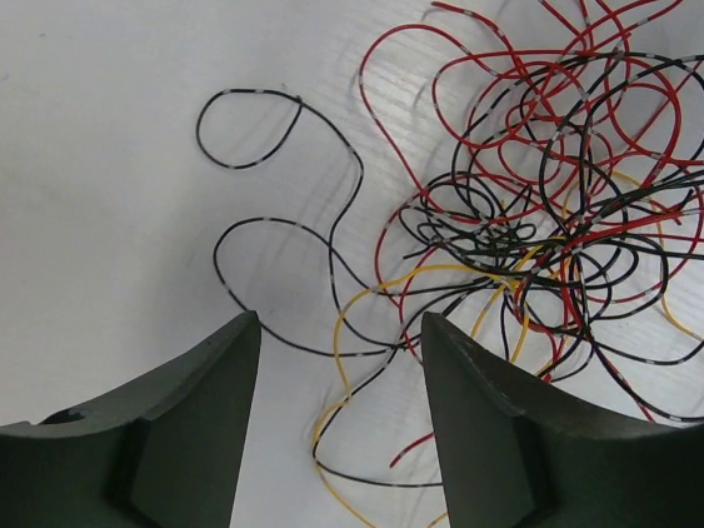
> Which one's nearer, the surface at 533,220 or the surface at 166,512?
The surface at 166,512
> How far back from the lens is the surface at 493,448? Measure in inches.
~3.2 in
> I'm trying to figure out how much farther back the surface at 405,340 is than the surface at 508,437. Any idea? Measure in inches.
~6.0 in
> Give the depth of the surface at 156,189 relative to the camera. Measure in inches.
~8.2 in
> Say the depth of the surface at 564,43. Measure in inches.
~7.9 in
